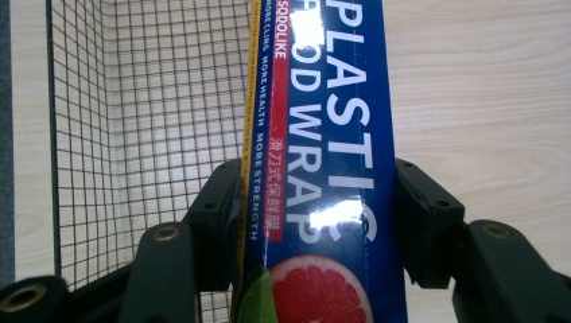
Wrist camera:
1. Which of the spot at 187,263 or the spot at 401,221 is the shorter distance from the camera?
The spot at 187,263.
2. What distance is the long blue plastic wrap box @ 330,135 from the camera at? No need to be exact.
4 inches.
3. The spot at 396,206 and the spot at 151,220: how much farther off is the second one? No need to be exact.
7 inches.
